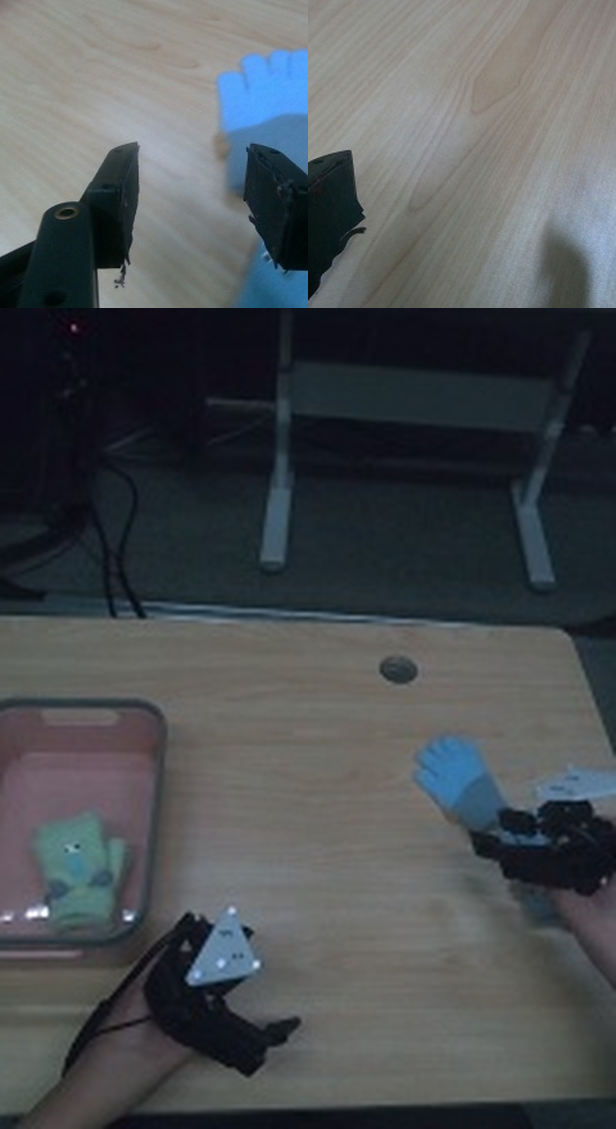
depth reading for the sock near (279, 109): 18.6 cm
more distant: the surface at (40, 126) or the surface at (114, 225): the surface at (40, 126)
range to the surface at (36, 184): 19.1 cm
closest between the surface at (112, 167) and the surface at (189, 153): the surface at (112, 167)
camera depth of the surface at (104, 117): 21.5 cm
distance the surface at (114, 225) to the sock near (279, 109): 15.4 cm
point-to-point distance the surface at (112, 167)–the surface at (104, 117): 13.4 cm
